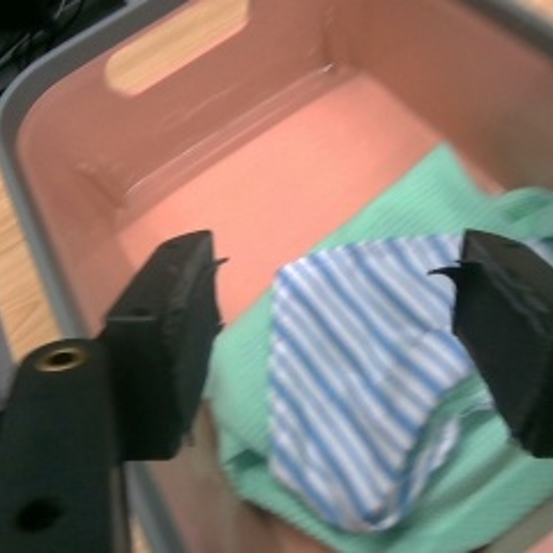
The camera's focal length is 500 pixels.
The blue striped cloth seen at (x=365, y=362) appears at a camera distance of 199 millimeters.
